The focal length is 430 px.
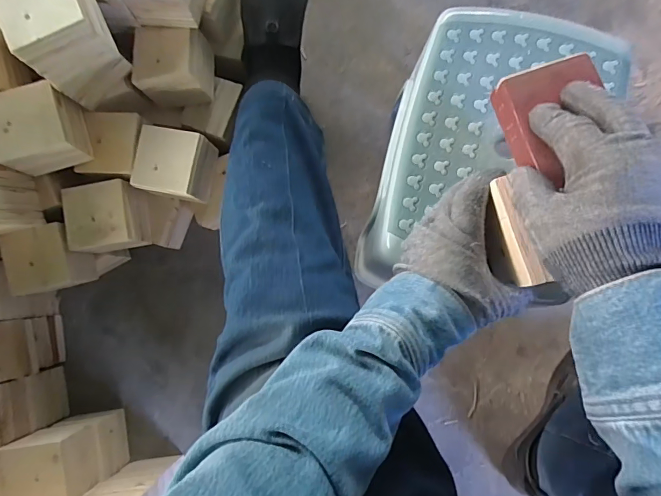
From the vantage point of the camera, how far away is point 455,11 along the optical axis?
0.471 m

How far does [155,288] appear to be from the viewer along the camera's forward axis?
78.1cm

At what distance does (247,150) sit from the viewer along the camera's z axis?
579 millimetres

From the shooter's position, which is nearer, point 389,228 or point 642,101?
point 389,228

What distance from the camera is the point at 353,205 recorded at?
76.0 cm

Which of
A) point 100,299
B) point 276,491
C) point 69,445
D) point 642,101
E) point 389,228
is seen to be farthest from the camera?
point 100,299

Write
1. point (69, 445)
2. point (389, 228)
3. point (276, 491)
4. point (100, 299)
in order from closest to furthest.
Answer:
point (276, 491) < point (389, 228) < point (69, 445) < point (100, 299)

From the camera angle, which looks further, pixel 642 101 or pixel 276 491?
pixel 642 101

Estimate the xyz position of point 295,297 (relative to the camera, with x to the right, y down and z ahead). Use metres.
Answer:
(-0.035, 0.050, 0.430)

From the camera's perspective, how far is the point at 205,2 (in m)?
0.660

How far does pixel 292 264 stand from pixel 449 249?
6.73 inches

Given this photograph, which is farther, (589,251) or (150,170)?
(150,170)

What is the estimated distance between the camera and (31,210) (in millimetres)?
656

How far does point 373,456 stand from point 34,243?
0.653 m

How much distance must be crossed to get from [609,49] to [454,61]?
0.158m

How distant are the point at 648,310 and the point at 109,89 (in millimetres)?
734

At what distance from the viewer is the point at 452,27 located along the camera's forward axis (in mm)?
466

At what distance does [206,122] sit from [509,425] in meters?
0.713

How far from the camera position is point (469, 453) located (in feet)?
2.388

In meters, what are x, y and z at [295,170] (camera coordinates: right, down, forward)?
(-0.048, -0.106, 0.583)

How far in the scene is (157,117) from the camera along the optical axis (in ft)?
2.412

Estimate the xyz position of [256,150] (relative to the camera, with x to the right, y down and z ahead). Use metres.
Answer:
(-0.100, -0.131, 0.577)

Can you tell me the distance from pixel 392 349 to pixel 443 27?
35.6cm
